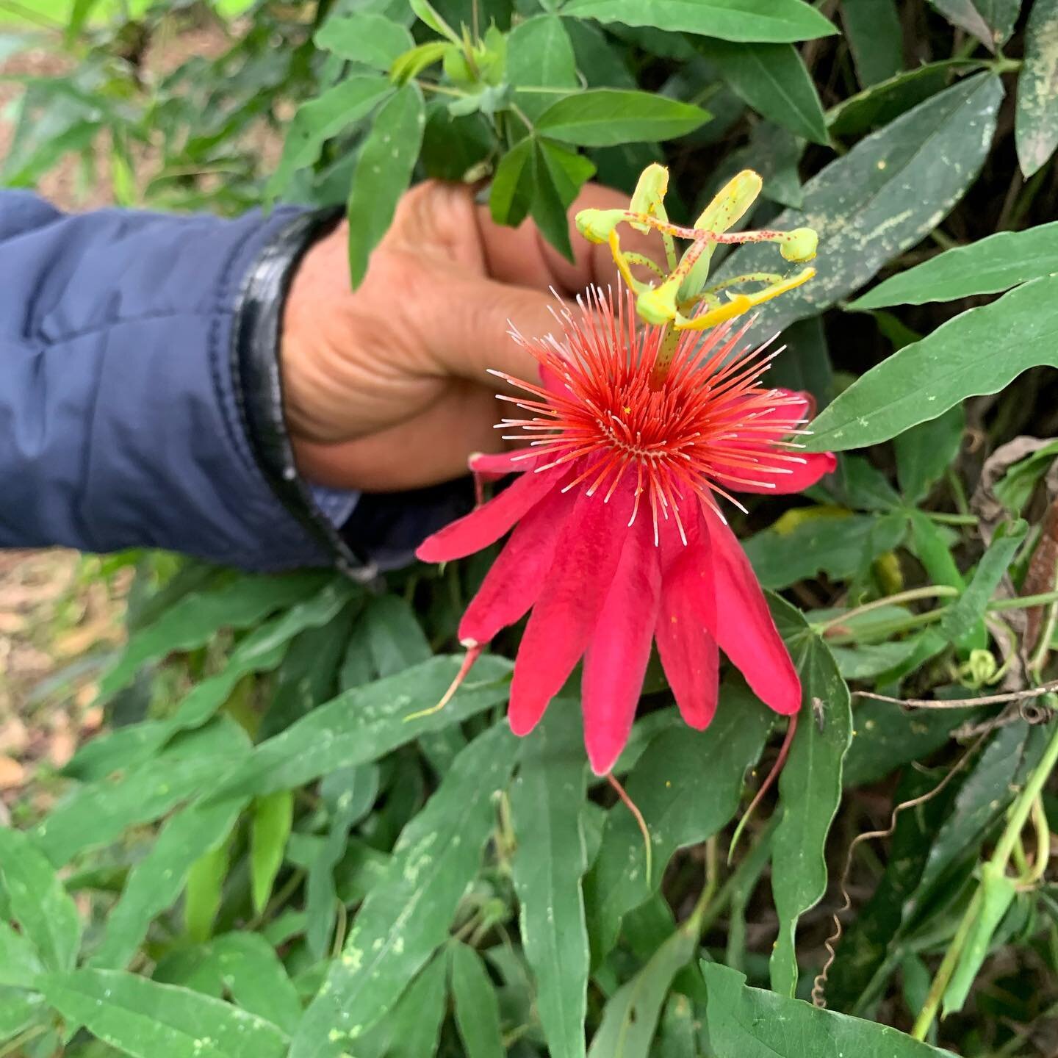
Query: What would a ruler say the red petal at pixel 621,649 is, lengthwise (cm)? Return JSON.
Result: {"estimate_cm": 6.5}
Query: Estimate the actual length of the black cuff at pixel 269,379. Report lengths in cm. Return JSON.
Result: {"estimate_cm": 12.4}
Query: How wide must the gripper open to fit around the red petal at pixel 621,649 (cm)? Return JSON.
Result: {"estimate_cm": 1.5}
Query: Please estimate how far the black cuff at pixel 269,379 lies from the red petal at pixel 621,649. Report lengths in cm. Return JSON.
Result: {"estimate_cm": 21.6}
